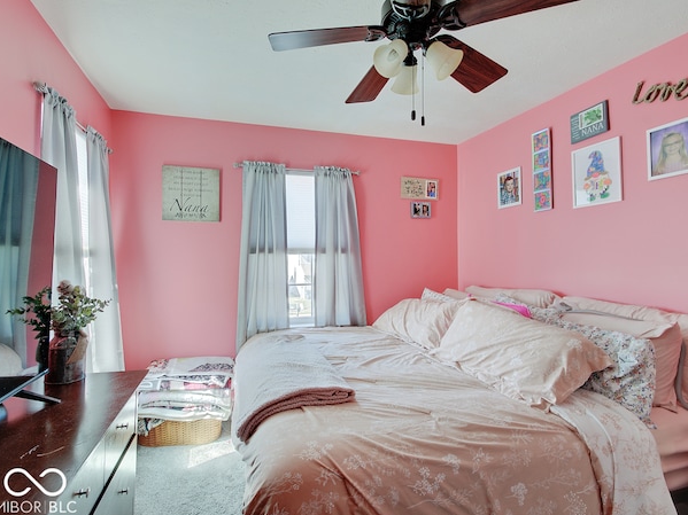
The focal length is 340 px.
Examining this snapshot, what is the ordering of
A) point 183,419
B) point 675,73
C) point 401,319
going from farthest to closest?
point 401,319, point 183,419, point 675,73

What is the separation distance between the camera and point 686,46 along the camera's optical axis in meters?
1.79

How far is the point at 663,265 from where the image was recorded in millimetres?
1906

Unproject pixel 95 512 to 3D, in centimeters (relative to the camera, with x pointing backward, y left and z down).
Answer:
(-100, 75, 77)

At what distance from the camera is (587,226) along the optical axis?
2321mm

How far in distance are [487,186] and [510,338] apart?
1.85m

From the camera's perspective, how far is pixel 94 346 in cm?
217

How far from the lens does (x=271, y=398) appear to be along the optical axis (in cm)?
146

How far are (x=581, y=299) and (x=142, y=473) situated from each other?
9.80 feet

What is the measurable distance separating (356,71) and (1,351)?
2.19 m

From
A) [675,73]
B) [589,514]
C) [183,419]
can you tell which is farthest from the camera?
[183,419]

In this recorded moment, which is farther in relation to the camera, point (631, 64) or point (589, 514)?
point (631, 64)

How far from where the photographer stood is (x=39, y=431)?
3.35 feet

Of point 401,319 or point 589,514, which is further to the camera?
point 401,319

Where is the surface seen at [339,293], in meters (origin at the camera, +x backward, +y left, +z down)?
(-3.17, 0.04, 0.33)

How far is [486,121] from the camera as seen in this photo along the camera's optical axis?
117 inches

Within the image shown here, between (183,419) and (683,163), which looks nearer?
(683,163)

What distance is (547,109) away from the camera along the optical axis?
2581mm

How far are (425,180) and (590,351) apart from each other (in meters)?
2.30

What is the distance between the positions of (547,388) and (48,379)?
2.14m

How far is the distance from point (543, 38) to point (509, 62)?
24 cm

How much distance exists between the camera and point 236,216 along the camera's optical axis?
9.73ft

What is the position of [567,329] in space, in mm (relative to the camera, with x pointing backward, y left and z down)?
(-1735, -1136, 367)
